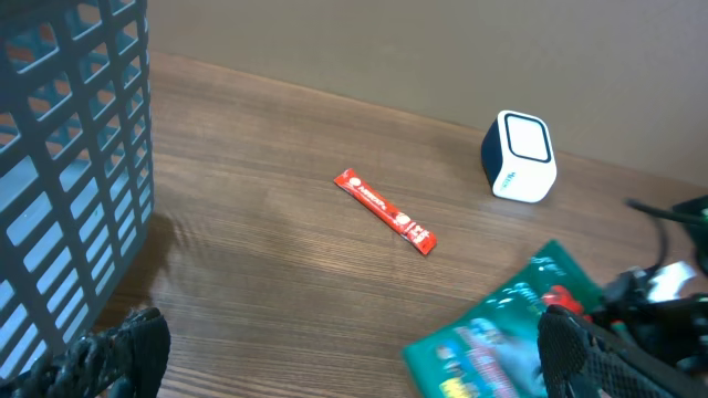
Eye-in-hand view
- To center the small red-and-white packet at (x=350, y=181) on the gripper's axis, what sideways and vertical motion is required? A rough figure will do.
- 1 cm to the left, 12 cm down
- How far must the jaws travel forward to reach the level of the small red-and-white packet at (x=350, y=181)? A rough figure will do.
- 37 cm
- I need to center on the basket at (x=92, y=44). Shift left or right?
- left
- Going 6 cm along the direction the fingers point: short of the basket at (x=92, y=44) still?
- yes
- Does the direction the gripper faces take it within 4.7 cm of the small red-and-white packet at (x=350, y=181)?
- no
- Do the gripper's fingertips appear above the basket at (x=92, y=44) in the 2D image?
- no
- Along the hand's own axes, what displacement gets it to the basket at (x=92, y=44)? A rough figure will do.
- 13 cm to the left, 6 cm up, 12 cm forward
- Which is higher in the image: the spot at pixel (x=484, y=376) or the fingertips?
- the fingertips
